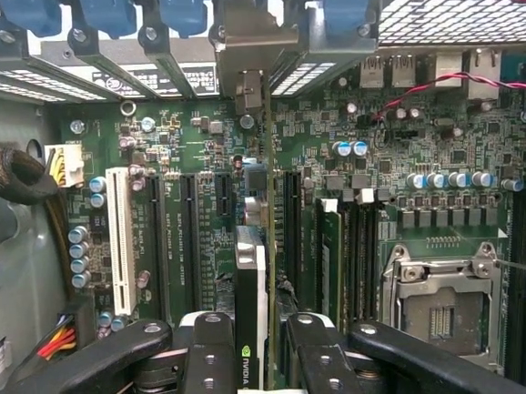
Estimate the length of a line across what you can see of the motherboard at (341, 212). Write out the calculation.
Actual size: about 27.4 cm
Endpoints: (70, 187), (511, 229)
Size in pixels = sqrt((511 - 70)^2 + (229 - 187)^2) = 443 px
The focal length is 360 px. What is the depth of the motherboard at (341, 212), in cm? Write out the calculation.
Depth = focal length * actual size / size in pixels = 360 * 27.4 / 443 = 22.3 cm
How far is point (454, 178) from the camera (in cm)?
21.2
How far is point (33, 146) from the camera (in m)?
0.199
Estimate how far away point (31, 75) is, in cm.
12.6
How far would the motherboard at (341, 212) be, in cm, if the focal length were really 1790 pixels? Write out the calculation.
Depth = focal length * actual size / size in pixels = 1790 * 27.4 / 443 = 110.7 cm
